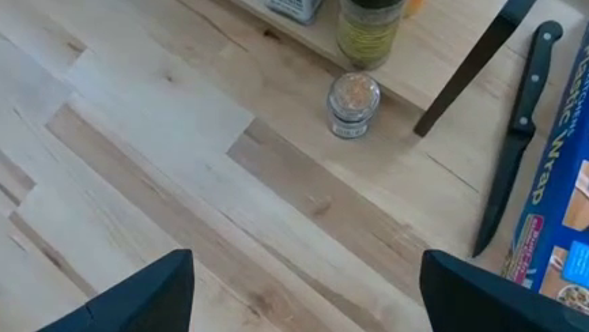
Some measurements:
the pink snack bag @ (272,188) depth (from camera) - Not found.
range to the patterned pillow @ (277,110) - Not in this picture.
small jar pixel - (351,102)
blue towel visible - 0.
